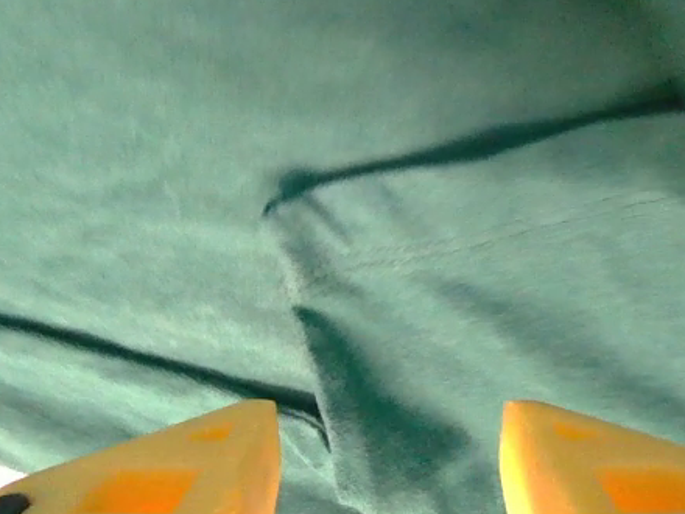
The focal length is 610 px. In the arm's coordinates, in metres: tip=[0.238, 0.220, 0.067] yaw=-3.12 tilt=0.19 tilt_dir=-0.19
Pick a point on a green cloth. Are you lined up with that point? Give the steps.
Green cloth: pixel (145, 22)
Going straight down, the gripper lands at: (432, 250)
Error right in the image ~ -0.065 m
Error up in the image ~ 0.052 m
Image right, in the arm's axes = (cos(yaw), sin(yaw)) = (cos(-3.12), sin(-3.12)) = (-1.000, -0.022)
Image up, in the arm's axes = (-sin(yaw), cos(yaw)) = (0.022, -1.000)
Move = error right * image right + error up * image up = -0.065 * (-1.000, -0.022) + 0.052 * (0.022, -1.000) = (0.066, -0.051) m
New position = tip + move = (0.238, 0.220) + (0.066, -0.051) = (0.304, 0.169) m
Length of the move = sqrt(0.066**2 + (-0.051)**2) = 0.083 m
Lined up (within 0.02 m)? 0.083 >= 0.02, so no
